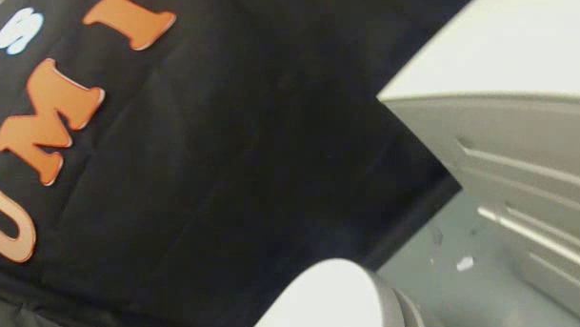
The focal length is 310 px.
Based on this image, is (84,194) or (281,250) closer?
(84,194)

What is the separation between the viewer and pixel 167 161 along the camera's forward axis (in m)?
1.021

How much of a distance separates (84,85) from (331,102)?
90.1 cm

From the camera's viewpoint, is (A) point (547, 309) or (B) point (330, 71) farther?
(B) point (330, 71)

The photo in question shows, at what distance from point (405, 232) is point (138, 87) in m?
1.253

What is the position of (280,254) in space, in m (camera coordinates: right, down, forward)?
(-0.041, 0.429, 1.228)

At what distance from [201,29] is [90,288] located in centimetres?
128.5

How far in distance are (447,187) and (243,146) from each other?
89.4cm

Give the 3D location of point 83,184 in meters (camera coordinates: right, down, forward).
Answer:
(-0.764, 0.043, 0.949)

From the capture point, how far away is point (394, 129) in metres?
1.170

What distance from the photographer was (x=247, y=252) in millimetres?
1188

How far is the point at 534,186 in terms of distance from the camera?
0.840 feet

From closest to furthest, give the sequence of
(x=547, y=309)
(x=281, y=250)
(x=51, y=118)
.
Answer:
1. (x=547, y=309)
2. (x=51, y=118)
3. (x=281, y=250)

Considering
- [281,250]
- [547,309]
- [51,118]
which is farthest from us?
[281,250]

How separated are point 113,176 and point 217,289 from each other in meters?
0.702

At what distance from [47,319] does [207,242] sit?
92.5cm

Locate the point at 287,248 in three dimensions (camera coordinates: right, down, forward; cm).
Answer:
(-1.3, 40.0, 122.8)

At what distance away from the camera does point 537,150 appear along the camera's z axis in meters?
0.214

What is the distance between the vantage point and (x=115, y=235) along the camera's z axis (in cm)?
102.6

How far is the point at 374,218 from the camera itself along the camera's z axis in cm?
127.7

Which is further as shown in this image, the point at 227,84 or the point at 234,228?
the point at 234,228

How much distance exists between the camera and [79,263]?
100.2cm

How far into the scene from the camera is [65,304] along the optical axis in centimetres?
100.1
